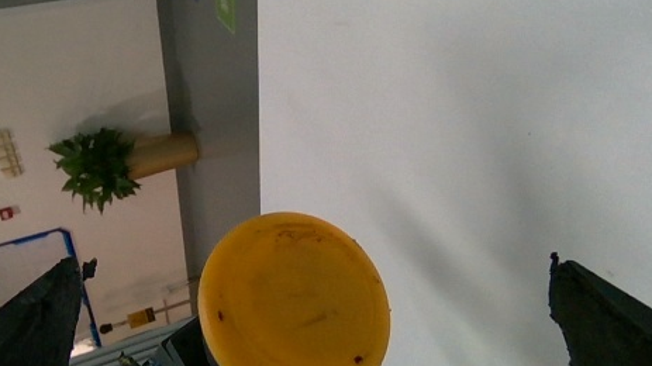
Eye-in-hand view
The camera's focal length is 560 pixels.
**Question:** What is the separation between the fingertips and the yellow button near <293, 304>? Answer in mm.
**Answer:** Roughly 6 mm.

